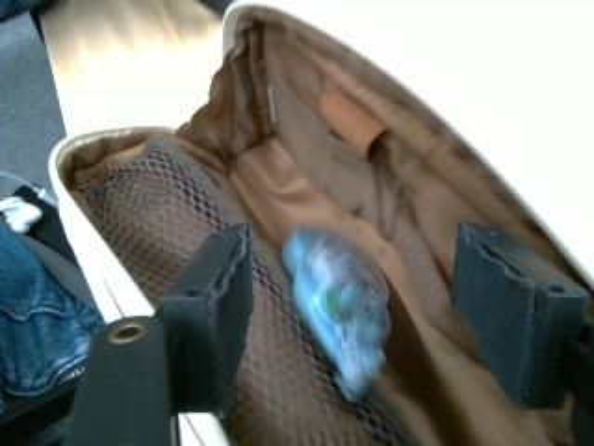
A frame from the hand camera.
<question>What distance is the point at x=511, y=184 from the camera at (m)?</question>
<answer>0.089 m</answer>
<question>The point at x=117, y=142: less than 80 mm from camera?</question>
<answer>nope</answer>
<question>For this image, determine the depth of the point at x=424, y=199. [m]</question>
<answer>0.134 m</answer>
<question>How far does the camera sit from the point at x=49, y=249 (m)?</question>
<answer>0.301 m</answer>
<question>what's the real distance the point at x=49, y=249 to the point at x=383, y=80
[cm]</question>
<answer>28.3 cm</answer>
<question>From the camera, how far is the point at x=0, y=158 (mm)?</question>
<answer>1061 mm</answer>
